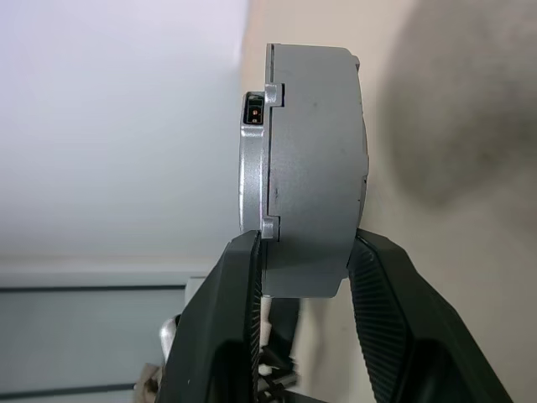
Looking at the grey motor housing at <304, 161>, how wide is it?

1.4 inches.

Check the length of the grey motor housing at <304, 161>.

3.1 inches.

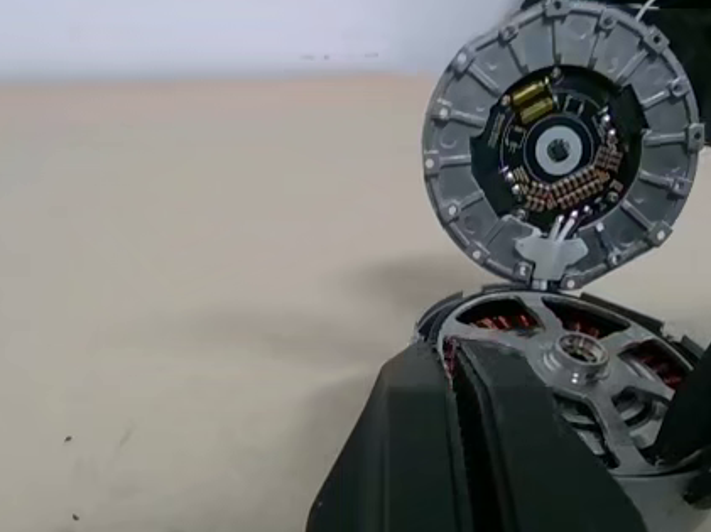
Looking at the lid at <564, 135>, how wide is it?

2.6 inches.

